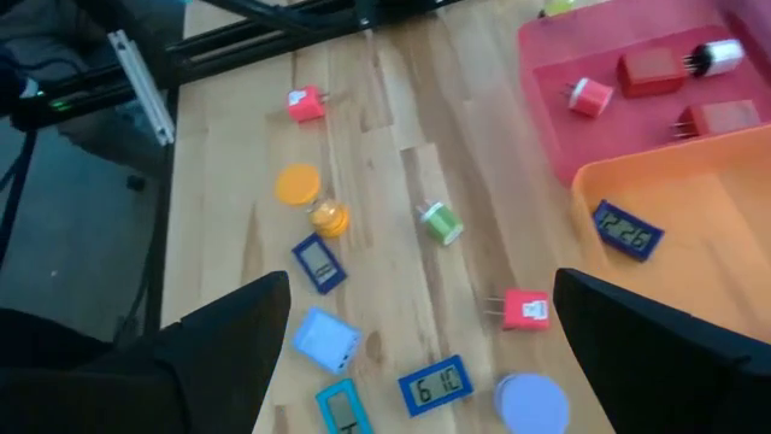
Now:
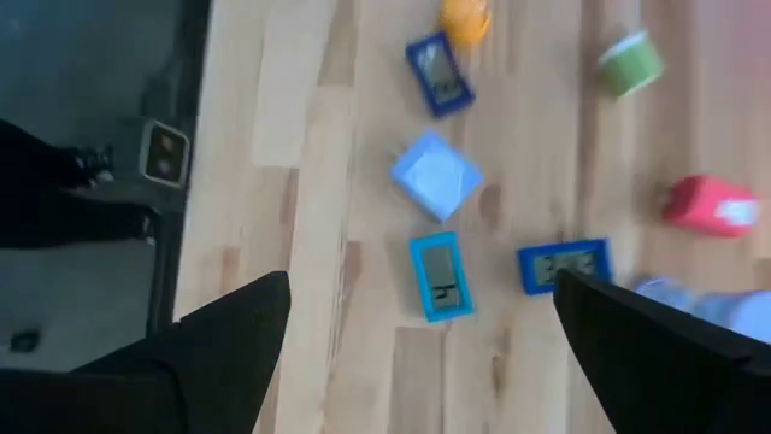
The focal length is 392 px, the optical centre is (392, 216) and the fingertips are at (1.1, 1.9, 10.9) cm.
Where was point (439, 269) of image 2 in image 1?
[343, 412]
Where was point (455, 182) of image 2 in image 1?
[341, 339]
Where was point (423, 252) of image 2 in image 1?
[327, 401]
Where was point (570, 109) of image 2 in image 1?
[415, 260]
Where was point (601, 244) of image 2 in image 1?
[457, 359]
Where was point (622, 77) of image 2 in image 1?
[438, 231]
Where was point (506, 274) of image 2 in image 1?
[395, 402]
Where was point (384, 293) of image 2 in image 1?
out of view
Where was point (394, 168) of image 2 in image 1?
[293, 341]
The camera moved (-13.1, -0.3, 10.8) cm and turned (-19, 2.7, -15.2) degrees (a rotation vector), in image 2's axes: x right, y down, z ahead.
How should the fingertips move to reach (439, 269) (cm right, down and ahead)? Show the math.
Same point in image 1: (343, 412)
Lens distortion: small
Corrected for the turn = (343, 412) rotated by (19, -2.7, 15.2) degrees = (300, 251)
Disparity in x = 300 - 439 = -139 px
Pixels from centre = 300 - 392 = -92 px
Depth = (focal length * move right - pixels from centre * move ahead) / disparity = (392 * (-13.1) - (-92) * 10.8) / (-139) = (-5135.2 - (-993.6)) / (-139) = -4141.6 / (-139) = 29.8 cm
Right of the camera = (x - centre x) * depth / focal length = (439 - 392) * 29.8 / 392 = 3.6 cm
Down from the camera = (y - centre y) * depth / focal length = (269 - 216) * 29.8 / 392 = 4.0 cm
Offset = (right, down, depth) - fingertips = (3.6, 4.0, 29.8) - (1.1, 1.9, 10.9) = (2.5, 2.1, 18.9) cm
Is that point where the fingertips would close? no
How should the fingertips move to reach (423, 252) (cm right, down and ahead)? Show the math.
Same point in image 1: (327, 401)
Lens distortion: small
Corrected for the turn = (327, 401) rotated by (19, -2.7, 15.2) degrees = (288, 238)
Disparity in x = 288 - 423 = -135 px
Pixels from centre = 288 - 392 = -104 px
Depth = (focal length * move right - pixels from centre * move ahead) / disparity = (392 * (-13.1) - (-104) * 10.8) / (-135) = (-5135.2 - (-1123.2)) / (-135) = -4012 / (-135) = 29.7 cm
Right of the camera = (x - centre x) * depth / focal length = (423 - 392) * 29.7 / 392 = 2.3 cm
Down from the camera = (y - centre y) * depth / focal length = (252 - 216) * 29.7 / 392 = 2.7 cm
Offset = (right, down, depth) - fingertips = (2.3, 2.7, 29.7) - (1.1, 1.9, 10.9) = (1.2, 0.8, 18.8) cm
Is that point where the fingertips would close? no
